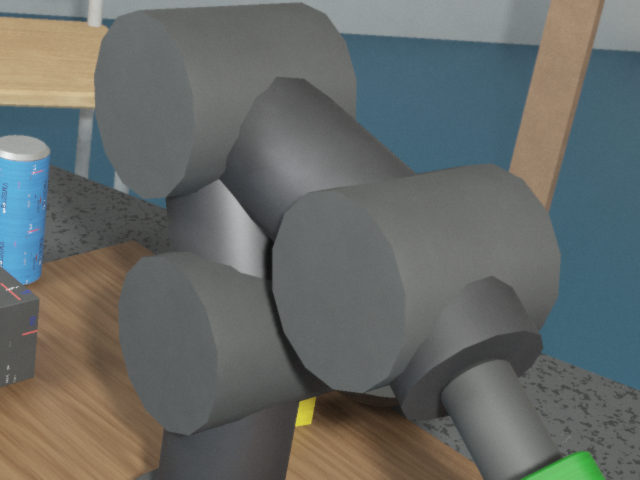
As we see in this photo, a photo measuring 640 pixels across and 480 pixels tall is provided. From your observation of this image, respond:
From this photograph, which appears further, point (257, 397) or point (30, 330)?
point (30, 330)

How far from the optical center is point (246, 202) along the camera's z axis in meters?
0.70

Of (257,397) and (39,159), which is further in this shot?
(39,159)

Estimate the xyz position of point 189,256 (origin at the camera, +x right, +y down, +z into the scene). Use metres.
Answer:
(-0.077, 0.010, 0.723)

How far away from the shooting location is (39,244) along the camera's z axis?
113.7cm

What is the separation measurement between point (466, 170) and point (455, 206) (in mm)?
47

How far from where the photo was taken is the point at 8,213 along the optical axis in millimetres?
1105

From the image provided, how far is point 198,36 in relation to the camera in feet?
2.25

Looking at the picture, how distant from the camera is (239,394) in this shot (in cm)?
71.0

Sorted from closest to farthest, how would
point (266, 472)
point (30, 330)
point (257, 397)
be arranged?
1. point (257, 397)
2. point (266, 472)
3. point (30, 330)

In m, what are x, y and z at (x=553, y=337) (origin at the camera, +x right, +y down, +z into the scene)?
(0.489, 0.204, 2.578)

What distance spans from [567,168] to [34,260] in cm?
258.1

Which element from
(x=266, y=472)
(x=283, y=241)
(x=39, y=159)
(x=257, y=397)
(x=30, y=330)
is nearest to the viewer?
(x=283, y=241)

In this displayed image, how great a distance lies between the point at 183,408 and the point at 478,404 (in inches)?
7.57

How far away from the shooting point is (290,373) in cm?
72.9

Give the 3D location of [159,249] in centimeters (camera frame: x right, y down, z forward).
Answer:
(-16.4, 1.0, 126.1)

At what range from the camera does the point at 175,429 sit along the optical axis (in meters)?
0.74

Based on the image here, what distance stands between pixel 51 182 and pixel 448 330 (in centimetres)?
83.6

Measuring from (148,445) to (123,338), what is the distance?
21.2cm

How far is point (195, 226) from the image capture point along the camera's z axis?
2.371ft

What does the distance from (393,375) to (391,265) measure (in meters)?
0.06

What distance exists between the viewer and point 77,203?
132.8 cm

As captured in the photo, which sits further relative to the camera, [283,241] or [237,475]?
[237,475]
